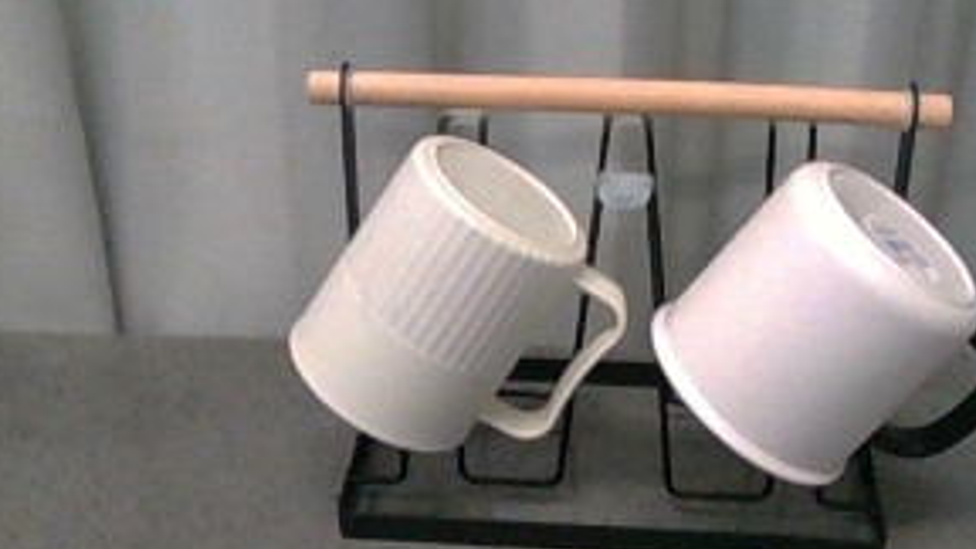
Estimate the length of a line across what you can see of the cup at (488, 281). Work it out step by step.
Real span ≈ 11.4 cm
Endpoints: (382, 438), (551, 191)
Span in the image = sqrt((551 - 382)^2 + (438 - 191)^2) = 299 px
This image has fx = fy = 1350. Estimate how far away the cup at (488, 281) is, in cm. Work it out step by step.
Distance from the camera = focal length * real span / span in the image = 1350 * 11.4 / 299 = 51.5 cm
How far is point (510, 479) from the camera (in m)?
0.588
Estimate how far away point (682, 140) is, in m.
0.573
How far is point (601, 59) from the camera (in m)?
0.625
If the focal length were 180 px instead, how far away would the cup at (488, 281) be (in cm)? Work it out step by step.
Distance from the camera = focal length * real span / span in the image = 180 * 11.4 / 299 = 6.9 cm
